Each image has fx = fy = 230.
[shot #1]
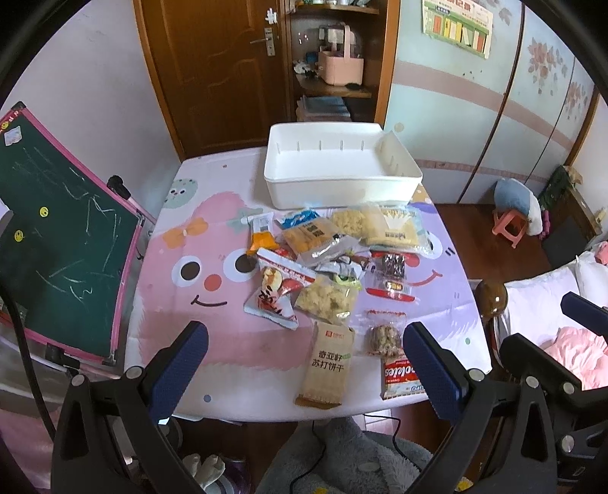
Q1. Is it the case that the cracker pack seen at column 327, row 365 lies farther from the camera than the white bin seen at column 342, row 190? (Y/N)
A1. N.

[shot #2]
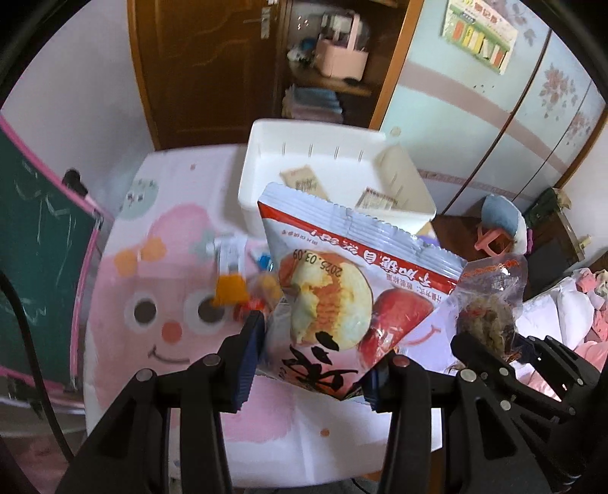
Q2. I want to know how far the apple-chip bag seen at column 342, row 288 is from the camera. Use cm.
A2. Approximately 7.9cm.

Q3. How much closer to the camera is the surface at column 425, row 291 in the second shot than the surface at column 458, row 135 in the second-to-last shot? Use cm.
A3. 83.7cm.

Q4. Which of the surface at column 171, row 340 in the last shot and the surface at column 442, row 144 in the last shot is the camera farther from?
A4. The surface at column 442, row 144 in the last shot.

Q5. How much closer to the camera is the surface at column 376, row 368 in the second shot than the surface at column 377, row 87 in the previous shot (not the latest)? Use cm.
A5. 65.7cm.

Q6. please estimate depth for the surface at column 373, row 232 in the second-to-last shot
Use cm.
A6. Approximately 39.3cm.

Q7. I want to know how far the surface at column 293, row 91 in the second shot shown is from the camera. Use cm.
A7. Approximately 103.8cm.

